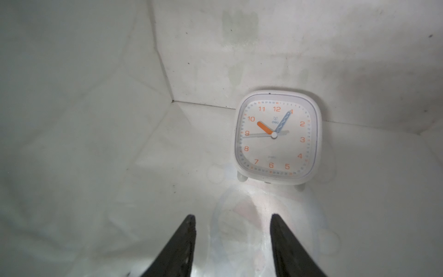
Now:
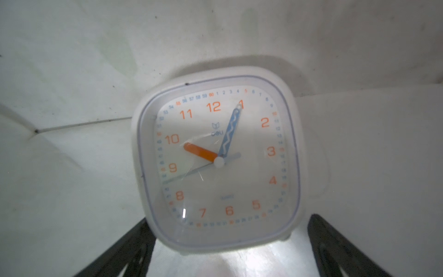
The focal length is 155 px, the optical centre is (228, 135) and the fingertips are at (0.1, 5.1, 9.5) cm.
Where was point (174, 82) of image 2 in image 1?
[263, 91]
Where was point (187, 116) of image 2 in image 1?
[261, 110]
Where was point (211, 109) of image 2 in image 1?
[275, 110]
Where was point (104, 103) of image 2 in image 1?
[213, 96]
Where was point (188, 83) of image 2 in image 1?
[270, 93]
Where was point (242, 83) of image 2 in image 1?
[295, 101]
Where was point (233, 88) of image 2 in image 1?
[289, 103]
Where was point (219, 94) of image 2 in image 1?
[281, 103]
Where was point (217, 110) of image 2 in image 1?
[277, 111]
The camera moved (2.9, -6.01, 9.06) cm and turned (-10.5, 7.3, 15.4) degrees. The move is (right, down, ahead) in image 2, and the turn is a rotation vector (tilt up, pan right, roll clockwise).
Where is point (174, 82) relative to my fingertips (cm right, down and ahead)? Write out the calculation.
In image 1: (263, 91)
Lens distortion: small
Corrected for the turn = (263, 91) rotated by (10.5, -7.3, -15.4) degrees = (227, 54)
Shift in x = 227 - 174 = 53 px
Pixels from centre = 227 - 228 = -1 px
Depth = (focal length * move right - pixels from centre * move ahead) / shift = (155 * 2.9 - (-1) * 9.06) / 53 = (449.5 - (-9.06)) / 53 = 458.56 / 53 = 8.7 cm
Right of the camera: about -3.0 cm
Down from the camera: about -2.7 cm
Offset = (right, down, depth) - fingertips = (-3.0, -2.7, 8.7) - (0.1, 5.1, 9.5) = (-3.1, -7.8, -0.8) cm
Between the fingers? no
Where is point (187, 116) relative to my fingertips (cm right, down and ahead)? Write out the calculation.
In image 1: (261, 110)
Lens distortion: small
Corrected for the turn = (261, 110) rotated by (10.5, -7.3, -15.4) degrees = (230, 75)
Shift in x = 230 - 187 = 43 px
Pixels from centre = 230 - 228 = 2 px
Depth = (focal length * move right - pixels from centre * move ahead) / shift = (155 * 2.9 - 2 * 9.06) / 43 = (449.5 - 18.12) / 43 = 431.38 / 43 = 10.0 cm
Right of the camera = (x - centre x) * depth / focal length = (187 - 228) * 10.0 / 155 = -2.6 cm
Down from the camera = (y - centre y) * depth / focal length = (116 - 135) * 10.0 / 155 = -1.2 cm
Offset = (right, down, depth) - fingertips = (-2.6, -1.2, 10.0) - (0.1, 5.1, 9.5) = (-2.7, -6.3, 0.5) cm
Between the fingers? no
